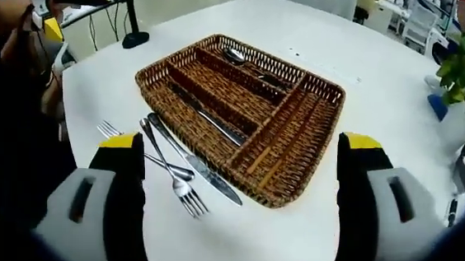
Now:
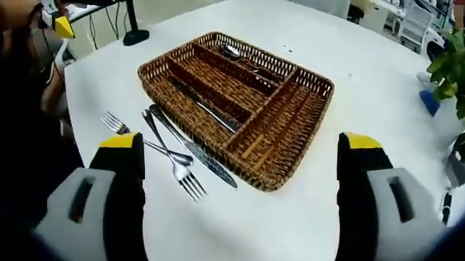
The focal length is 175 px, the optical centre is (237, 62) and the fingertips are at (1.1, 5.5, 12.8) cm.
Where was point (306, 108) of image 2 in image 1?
[315, 117]
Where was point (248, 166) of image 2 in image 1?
[254, 184]
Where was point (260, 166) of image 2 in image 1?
[266, 182]
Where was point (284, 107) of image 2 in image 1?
[292, 116]
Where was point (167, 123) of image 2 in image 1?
[167, 134]
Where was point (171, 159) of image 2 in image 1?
[171, 173]
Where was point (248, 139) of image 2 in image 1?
[254, 152]
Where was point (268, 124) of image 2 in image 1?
[275, 135]
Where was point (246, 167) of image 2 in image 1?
[252, 185]
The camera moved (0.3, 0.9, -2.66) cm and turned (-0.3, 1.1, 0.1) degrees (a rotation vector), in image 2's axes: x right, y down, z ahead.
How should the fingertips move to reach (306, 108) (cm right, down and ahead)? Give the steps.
Match in image 1: (315, 117)
Lens distortion: too large to triangulate
Estimated depth ≈ 33.0 cm
Right of the camera ≈ 14.1 cm
Down from the camera ≈ 9.5 cm
Offset = (right, down, depth) - fingertips = (14.1, 9.5, 33.0) - (1.1, 5.5, 12.8) = (13.0, 4.0, 20.2) cm
Between the fingers? no
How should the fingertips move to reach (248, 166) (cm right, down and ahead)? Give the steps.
Match in image 1: (254, 184)
Lens distortion: too large to triangulate
Estimated depth ≈ 19.0 cm
Right of the camera ≈ 1.4 cm
Down from the camera ≈ 13.2 cm
Offset = (right, down, depth) - fingertips = (1.4, 13.2, 19.0) - (1.1, 5.5, 12.8) = (0.3, 7.7, 6.2) cm
Between the fingers? no
